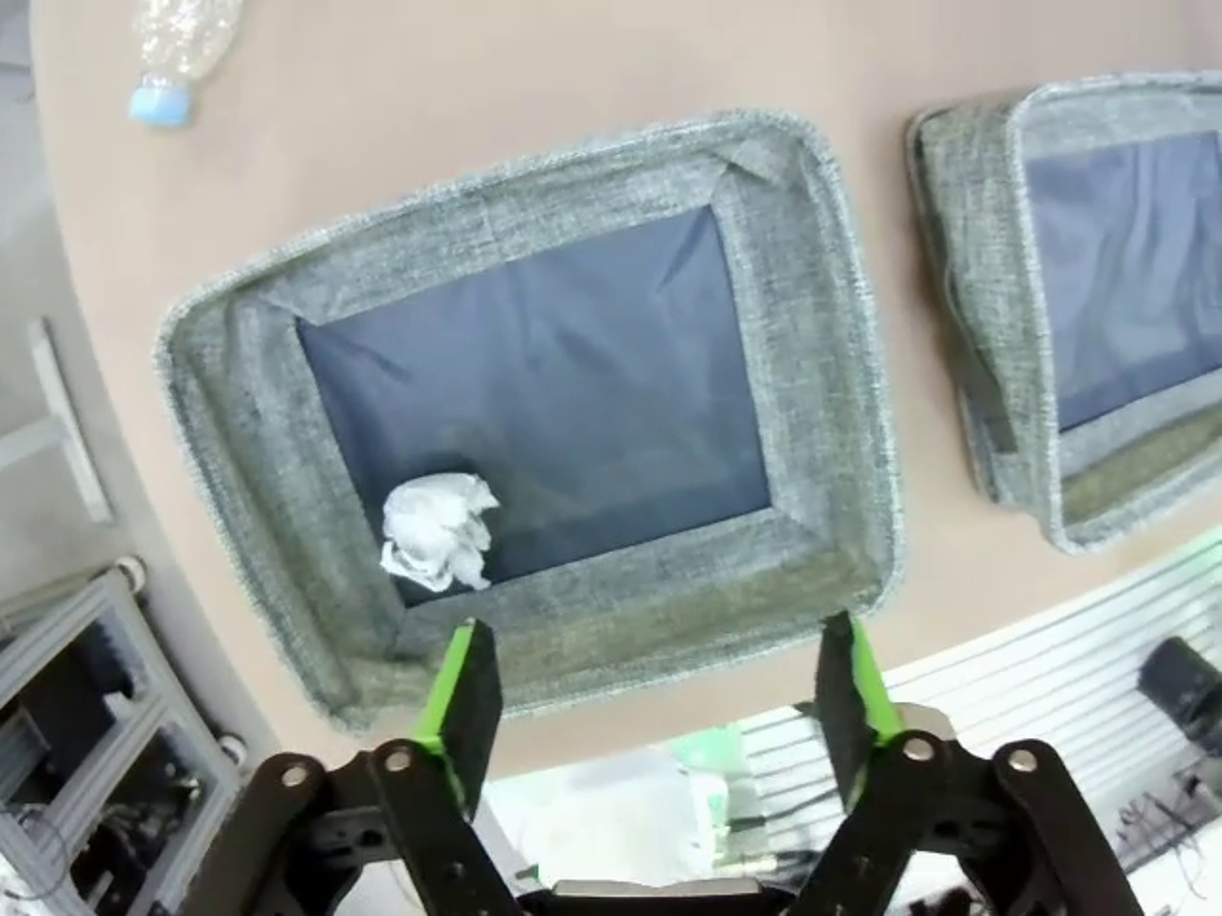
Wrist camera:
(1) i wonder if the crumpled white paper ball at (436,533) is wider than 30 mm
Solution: Yes.
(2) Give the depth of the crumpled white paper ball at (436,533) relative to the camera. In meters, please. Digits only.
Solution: 0.318
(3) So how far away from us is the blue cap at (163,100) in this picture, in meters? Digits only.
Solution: 0.249
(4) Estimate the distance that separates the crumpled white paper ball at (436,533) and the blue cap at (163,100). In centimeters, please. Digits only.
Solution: 25.9
